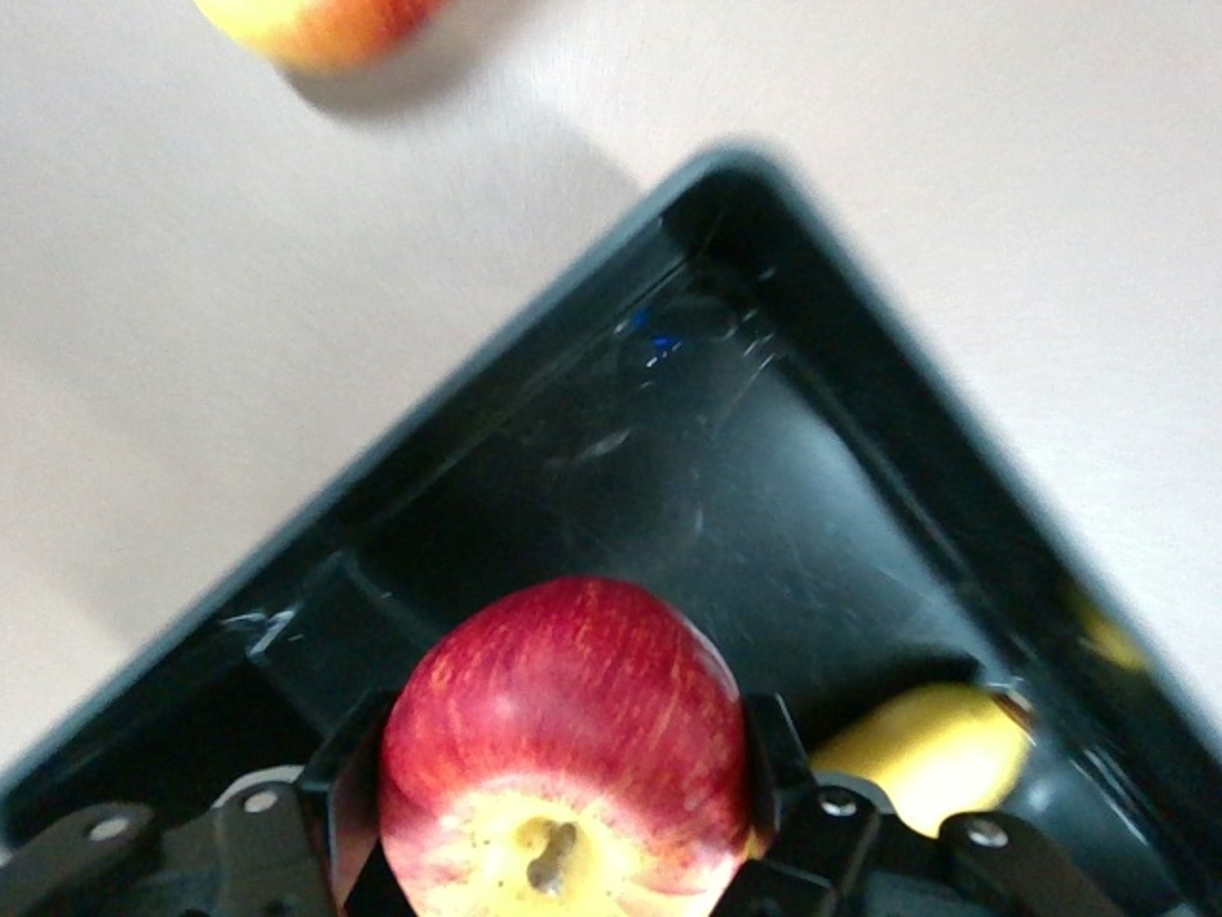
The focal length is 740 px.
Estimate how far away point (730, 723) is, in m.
0.138
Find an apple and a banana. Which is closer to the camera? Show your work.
Apple: at (562, 774), depth ≈ 12.5 cm
Banana: at (944, 746), depth ≈ 22.9 cm
Depths: 12.5 < 22.9
Closer to the camera: apple
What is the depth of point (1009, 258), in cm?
23.0
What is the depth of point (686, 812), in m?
0.125
